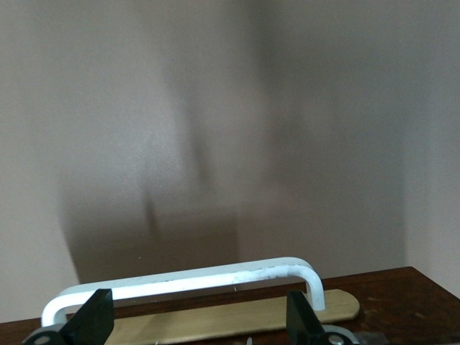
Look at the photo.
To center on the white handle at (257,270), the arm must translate right.
